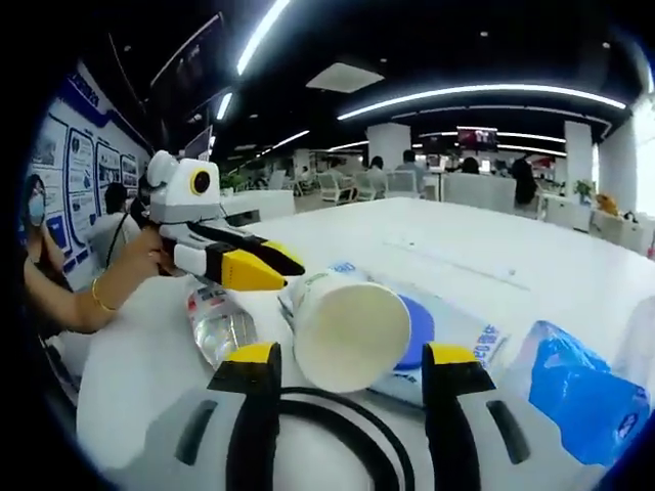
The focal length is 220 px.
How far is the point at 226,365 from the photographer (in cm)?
7.7

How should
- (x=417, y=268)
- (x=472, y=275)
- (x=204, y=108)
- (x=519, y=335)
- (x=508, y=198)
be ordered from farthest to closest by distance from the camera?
(x=508, y=198), (x=204, y=108), (x=417, y=268), (x=472, y=275), (x=519, y=335)

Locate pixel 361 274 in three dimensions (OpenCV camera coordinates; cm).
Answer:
(1.8, 3.2, 26.6)

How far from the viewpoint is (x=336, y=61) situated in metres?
2.246

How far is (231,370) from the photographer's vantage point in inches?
2.93

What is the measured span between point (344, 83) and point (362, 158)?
2121 millimetres

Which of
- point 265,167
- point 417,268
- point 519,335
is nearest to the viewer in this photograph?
point 519,335

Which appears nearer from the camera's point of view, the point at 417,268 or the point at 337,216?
the point at 417,268

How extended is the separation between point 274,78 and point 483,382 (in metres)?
4.212

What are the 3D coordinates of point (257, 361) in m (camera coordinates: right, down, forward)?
(-0.041, 0.052, 0.084)

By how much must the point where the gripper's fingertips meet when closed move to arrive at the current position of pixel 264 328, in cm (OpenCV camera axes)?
(-9.8, 2.9, 7.9)

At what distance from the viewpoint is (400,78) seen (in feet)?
9.786

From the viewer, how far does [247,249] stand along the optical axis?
0.609ft

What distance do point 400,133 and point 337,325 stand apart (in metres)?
5.153

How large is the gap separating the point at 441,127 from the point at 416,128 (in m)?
0.618

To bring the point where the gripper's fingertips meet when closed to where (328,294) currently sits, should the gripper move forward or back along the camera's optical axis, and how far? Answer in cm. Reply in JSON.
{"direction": "back", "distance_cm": 2.9}

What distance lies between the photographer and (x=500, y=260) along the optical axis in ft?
1.049

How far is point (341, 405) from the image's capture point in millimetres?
114

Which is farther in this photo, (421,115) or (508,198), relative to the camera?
(421,115)

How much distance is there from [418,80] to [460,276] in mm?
4348

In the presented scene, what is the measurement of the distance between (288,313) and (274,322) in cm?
1.9

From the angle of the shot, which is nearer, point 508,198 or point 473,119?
point 508,198

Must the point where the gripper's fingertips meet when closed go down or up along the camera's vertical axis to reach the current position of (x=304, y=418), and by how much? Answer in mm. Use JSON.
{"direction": "down", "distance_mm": 59}

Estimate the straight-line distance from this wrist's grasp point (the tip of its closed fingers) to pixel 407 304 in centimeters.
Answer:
8.9

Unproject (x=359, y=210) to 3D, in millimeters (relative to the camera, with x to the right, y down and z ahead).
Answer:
(47, -144, 806)

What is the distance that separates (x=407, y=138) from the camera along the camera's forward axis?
4.311 m

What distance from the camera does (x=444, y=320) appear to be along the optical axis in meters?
0.176
